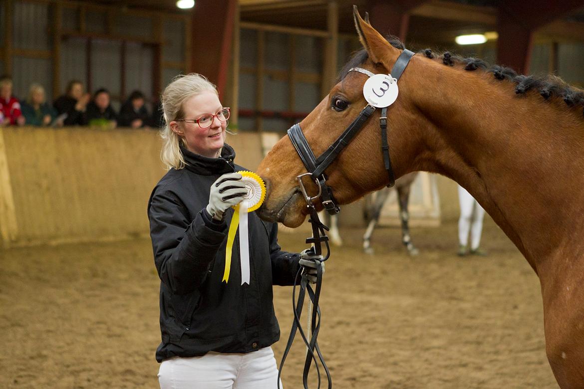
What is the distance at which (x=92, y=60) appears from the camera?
53.5 feet

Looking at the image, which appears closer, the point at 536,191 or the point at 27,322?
the point at 536,191

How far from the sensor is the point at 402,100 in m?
2.22

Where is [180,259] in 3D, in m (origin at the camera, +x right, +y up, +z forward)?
(-0.39, -0.23, 2.20)

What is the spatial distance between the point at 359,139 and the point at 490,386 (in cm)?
290

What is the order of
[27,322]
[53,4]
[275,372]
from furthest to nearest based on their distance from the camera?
[53,4] → [27,322] → [275,372]

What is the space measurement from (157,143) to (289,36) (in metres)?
10.5

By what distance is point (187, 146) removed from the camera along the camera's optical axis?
2592mm

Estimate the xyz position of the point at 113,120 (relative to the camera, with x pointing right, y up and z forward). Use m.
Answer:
(-3.21, 1.32, 11.21)

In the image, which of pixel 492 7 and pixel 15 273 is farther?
pixel 492 7

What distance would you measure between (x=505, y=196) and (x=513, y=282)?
21.9 feet

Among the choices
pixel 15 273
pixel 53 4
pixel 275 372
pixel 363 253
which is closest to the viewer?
pixel 275 372

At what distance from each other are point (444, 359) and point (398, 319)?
1296 mm

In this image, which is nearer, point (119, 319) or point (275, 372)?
point (275, 372)

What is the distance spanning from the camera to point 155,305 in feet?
21.8

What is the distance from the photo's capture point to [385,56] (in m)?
2.24

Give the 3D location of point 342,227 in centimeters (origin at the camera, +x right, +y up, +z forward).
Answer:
(113, -74, 1397)

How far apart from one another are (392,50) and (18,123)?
8891 mm

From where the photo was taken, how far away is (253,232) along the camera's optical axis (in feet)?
8.51

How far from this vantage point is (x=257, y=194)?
2203mm

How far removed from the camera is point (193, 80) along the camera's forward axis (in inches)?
101

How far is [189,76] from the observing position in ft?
8.59

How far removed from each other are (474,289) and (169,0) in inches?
448
